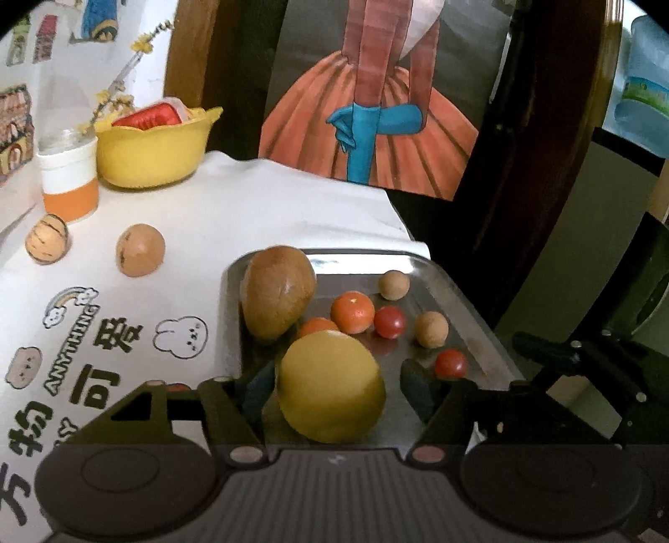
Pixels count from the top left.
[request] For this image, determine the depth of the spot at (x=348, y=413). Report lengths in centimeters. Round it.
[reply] roughly 12 cm
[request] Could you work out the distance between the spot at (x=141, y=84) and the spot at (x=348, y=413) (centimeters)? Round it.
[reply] roughly 62 cm
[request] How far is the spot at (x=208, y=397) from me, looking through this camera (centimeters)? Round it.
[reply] roughly 9 cm
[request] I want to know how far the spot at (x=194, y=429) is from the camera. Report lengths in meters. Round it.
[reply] roughly 0.15 m
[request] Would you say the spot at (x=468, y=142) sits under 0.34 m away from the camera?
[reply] no
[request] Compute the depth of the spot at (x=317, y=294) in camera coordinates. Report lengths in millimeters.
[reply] roughly 259 mm
